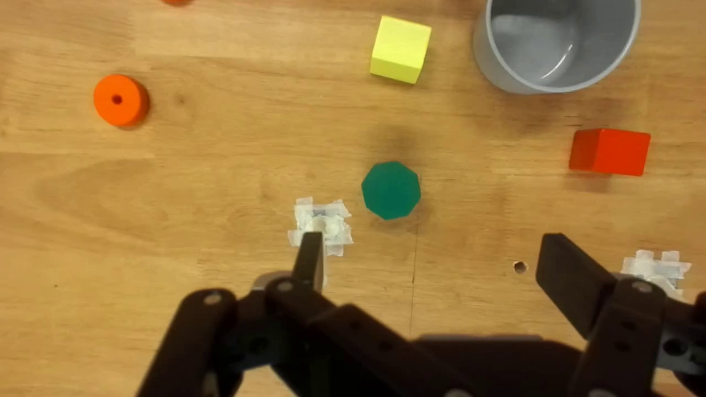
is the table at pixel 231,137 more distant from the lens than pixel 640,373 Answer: yes
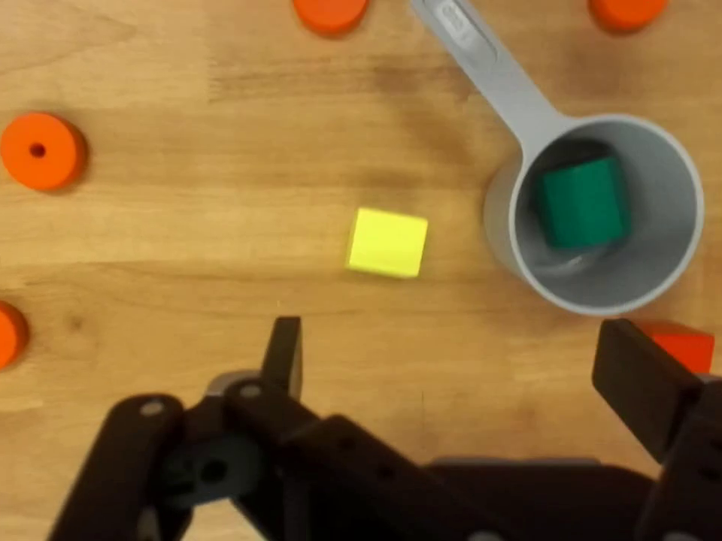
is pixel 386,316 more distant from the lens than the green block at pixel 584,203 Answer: yes
